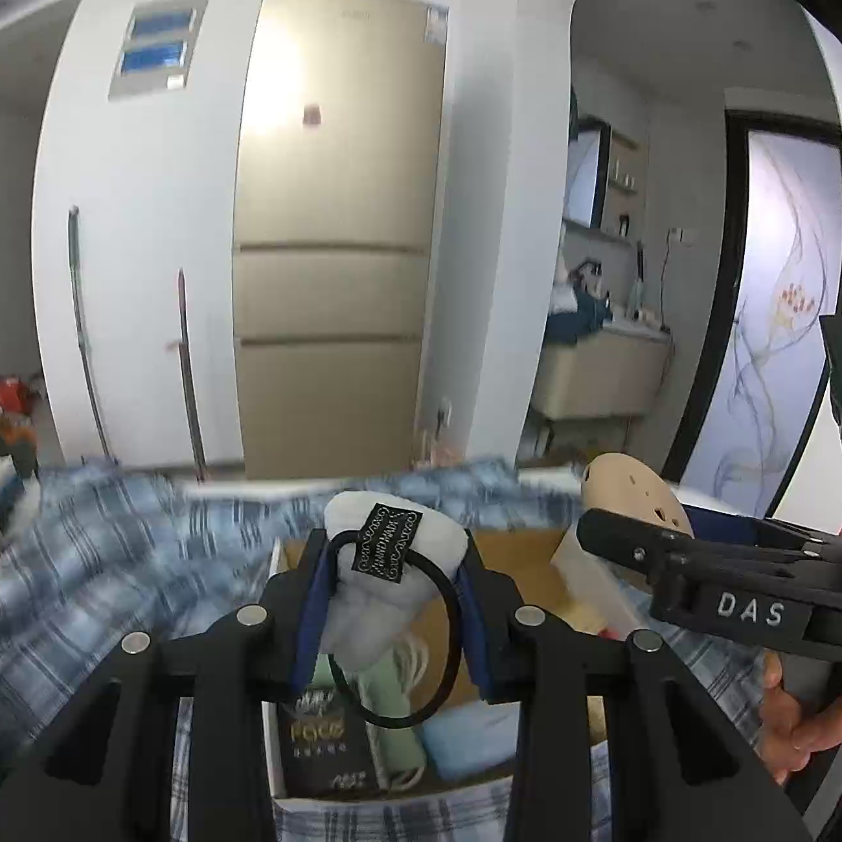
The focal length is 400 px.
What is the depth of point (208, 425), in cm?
154.0
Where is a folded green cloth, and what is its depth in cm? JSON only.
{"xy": [385, 706], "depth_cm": 17.9}
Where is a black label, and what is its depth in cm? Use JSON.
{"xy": [388, 570], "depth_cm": 10.4}
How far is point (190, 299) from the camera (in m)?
1.297
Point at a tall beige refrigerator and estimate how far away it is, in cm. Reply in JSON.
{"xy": [333, 260], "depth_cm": 94.0}
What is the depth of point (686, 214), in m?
1.382
